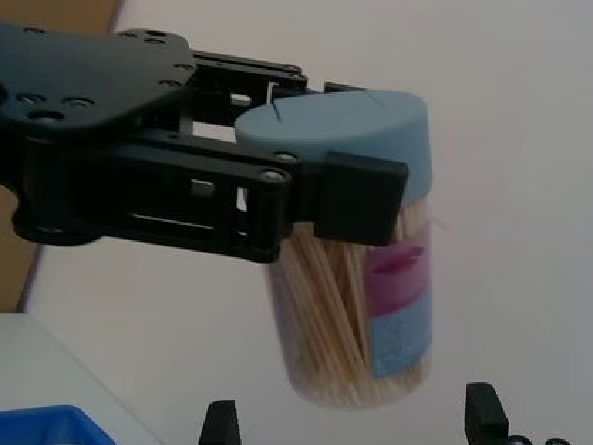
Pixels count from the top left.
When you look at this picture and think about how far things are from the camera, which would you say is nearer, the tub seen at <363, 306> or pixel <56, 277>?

the tub seen at <363, 306>

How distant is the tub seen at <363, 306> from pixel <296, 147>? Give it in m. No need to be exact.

about 0.05 meters

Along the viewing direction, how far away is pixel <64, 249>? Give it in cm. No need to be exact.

about 81 centimeters

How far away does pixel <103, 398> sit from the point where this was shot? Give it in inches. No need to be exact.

about 27 inches

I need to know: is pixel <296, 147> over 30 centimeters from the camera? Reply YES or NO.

NO

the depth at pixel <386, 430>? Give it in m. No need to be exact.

about 0.47 meters

